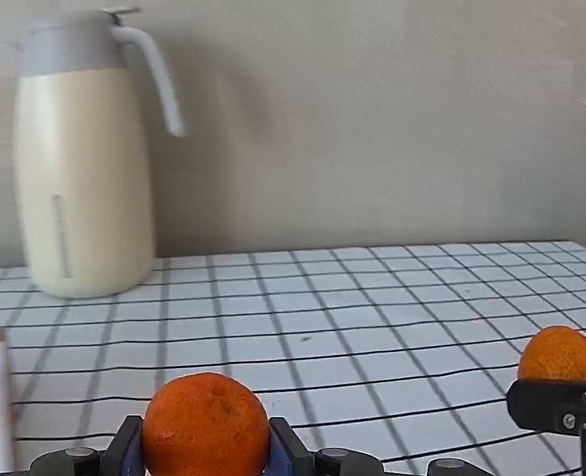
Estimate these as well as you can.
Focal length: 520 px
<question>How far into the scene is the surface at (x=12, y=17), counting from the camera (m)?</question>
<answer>0.52m</answer>
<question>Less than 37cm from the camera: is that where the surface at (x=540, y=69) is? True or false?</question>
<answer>false</answer>
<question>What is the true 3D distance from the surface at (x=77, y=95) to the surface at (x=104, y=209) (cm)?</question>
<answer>11cm</answer>
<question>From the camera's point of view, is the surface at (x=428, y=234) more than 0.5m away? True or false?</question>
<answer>true</answer>
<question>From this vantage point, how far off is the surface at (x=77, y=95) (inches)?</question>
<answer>17in</answer>
